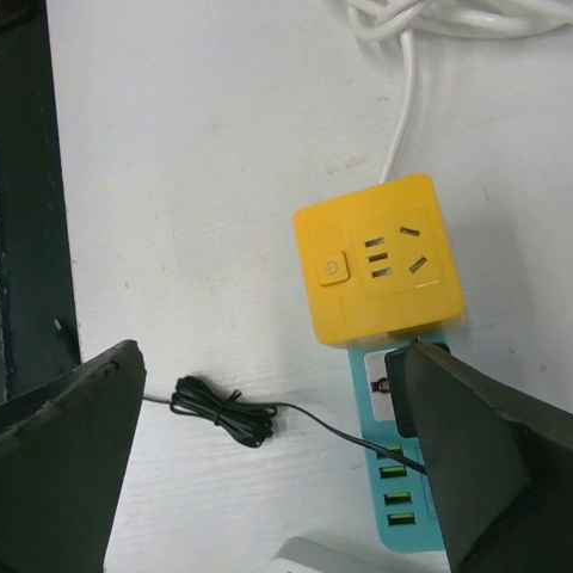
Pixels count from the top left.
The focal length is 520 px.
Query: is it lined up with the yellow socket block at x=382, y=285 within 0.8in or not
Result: no
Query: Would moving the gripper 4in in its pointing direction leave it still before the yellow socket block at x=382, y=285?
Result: no
